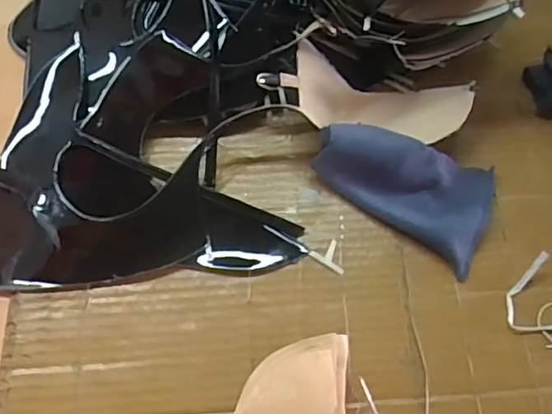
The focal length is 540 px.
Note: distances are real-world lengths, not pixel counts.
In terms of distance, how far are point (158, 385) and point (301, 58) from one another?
0.276m

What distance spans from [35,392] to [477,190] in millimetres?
359

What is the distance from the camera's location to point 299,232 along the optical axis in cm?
42.0

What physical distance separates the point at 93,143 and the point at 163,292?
0.455 feet

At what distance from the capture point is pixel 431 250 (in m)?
0.421

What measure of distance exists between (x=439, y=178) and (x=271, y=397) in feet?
0.707

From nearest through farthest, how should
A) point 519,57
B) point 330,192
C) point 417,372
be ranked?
1. point 417,372
2. point 330,192
3. point 519,57

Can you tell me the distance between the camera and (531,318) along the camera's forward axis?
39.6 centimetres

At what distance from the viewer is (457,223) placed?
42.0 cm

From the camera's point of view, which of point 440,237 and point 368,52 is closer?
point 440,237

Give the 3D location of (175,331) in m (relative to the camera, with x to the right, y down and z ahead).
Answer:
(-0.072, 0.089, 0.390)

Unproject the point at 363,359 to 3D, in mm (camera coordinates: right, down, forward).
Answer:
(61, 107, 382)

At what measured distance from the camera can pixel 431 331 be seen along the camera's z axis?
0.393 metres

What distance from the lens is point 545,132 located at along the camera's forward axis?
468 millimetres

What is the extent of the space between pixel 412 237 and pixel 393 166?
58 mm

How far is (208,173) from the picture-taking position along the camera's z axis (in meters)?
0.432

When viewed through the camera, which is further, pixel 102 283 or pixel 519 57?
pixel 519 57

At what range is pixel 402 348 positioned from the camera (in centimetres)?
38.6

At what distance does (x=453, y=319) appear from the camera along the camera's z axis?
39.7cm

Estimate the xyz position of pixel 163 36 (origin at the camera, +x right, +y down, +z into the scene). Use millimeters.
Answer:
(-91, -139, 442)

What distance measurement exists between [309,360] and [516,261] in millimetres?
180

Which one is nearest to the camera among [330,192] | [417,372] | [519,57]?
[417,372]

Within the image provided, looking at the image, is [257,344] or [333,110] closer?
[257,344]
